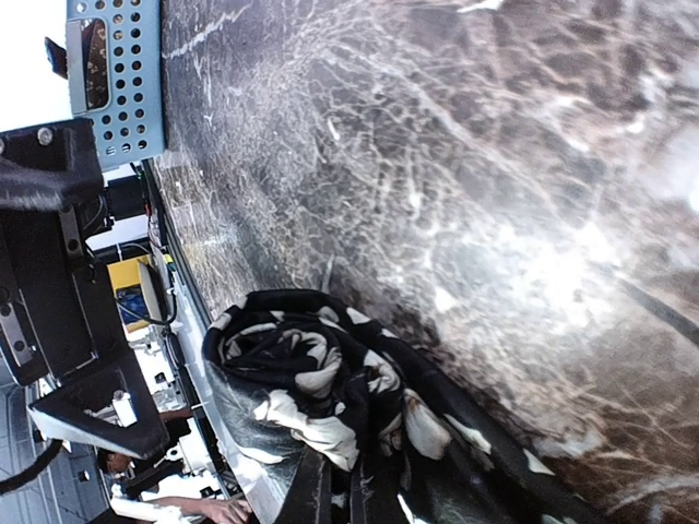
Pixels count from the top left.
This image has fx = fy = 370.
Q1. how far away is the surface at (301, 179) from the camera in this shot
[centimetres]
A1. 11.1 centimetres.

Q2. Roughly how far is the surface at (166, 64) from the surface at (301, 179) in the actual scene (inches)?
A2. 9.5 inches.

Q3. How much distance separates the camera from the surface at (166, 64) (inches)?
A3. 10.2 inches.

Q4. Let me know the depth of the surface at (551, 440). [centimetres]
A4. 5.6 centimetres.

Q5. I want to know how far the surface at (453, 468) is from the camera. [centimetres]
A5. 6.8 centimetres.

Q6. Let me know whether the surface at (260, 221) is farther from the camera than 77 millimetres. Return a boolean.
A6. True

